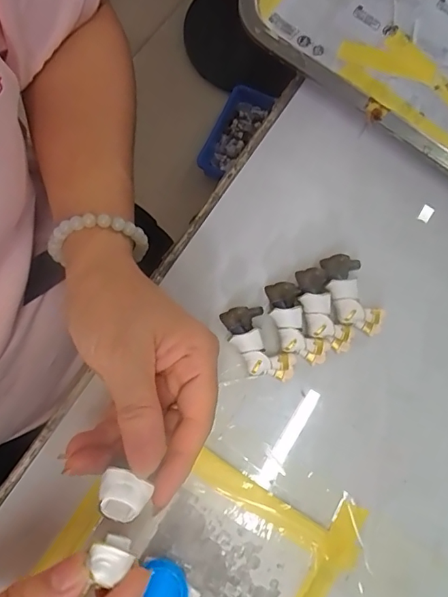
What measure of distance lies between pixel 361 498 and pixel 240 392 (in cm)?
8.7

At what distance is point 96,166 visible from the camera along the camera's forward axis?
0.894 ft

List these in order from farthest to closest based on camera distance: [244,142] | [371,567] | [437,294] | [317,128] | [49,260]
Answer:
[244,142]
[49,260]
[317,128]
[437,294]
[371,567]

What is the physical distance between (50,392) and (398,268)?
286mm

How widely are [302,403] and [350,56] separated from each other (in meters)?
0.24

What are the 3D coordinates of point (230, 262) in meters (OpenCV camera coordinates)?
(0.004, -0.022, 0.283)

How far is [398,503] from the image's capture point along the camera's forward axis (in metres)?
0.25

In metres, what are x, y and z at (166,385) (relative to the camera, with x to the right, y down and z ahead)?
(-0.029, 0.044, 0.233)

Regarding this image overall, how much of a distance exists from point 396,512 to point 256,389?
0.10 meters

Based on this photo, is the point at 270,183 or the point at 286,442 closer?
the point at 286,442

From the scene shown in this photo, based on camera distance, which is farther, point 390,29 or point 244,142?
point 244,142

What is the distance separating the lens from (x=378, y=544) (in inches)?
9.79

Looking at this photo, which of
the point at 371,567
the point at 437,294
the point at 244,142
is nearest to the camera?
the point at 371,567

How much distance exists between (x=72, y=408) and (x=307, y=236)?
0.17 metres

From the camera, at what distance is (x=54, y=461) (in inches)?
10.42

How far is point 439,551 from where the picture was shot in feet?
0.82

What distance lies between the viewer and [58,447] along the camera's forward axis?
0.27 meters

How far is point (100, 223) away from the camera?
24.6cm

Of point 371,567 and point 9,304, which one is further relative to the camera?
point 9,304

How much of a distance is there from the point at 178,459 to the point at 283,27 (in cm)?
29.4

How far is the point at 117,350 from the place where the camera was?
21.2 centimetres

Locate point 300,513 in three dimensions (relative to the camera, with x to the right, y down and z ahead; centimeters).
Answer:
(4.1, 11.6, 25.0)

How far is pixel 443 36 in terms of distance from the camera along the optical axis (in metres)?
0.32
